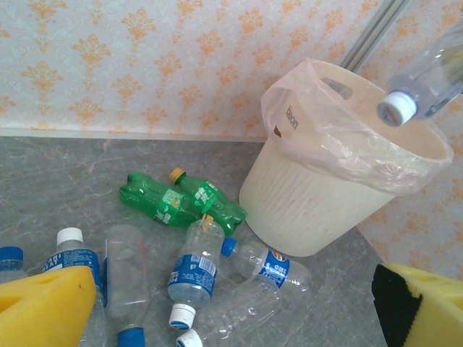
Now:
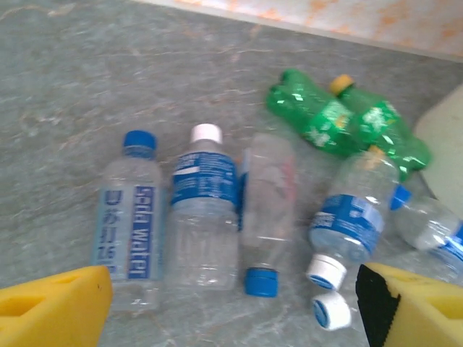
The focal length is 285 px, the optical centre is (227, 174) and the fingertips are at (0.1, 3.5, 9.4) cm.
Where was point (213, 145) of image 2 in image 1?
[76, 243]
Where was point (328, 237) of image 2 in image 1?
[179, 289]
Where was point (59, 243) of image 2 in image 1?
out of view
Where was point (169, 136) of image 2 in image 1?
[37, 245]
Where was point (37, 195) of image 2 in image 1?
out of view
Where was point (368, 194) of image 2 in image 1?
[202, 250]
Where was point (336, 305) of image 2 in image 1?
[191, 339]
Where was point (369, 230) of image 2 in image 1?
[203, 275]
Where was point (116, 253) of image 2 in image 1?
out of view
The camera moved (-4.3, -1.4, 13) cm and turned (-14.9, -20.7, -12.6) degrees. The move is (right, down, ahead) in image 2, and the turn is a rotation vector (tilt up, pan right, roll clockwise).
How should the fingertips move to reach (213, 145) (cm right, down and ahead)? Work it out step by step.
Same point in image 1: (76, 243)
Lens distortion: small, but there's too little parallax to triangulate reliably
Estimated depth: about 28.7 cm
Right of the camera = (x - centre x) * depth / focal length = (213 - 227) * 28.7 / 285 = -1.4 cm
Down from the camera = (y - centre y) * depth / focal length = (145 - 174) * 28.7 / 285 = -2.9 cm
Offset = (right, down, depth) - fingertips = (-1.4, -2.9, 28.7) - (0.1, 3.5, 9.4) = (-1.5, -6.4, 19.3) cm
If I closed now, would that point be between the fingertips? no
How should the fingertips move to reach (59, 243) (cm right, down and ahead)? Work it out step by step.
Same point in image 1: out of view, so can't triangulate
Estimated depth: about 26.0 cm
Right of the camera: about -15.5 cm
Down from the camera: about 6.4 cm
Offset = (right, down, depth) - fingertips = (-15.5, 6.4, 26.0) - (0.1, 3.5, 9.4) = (-15.6, 2.9, 16.6) cm
If I closed now, would that point be between the fingertips? no
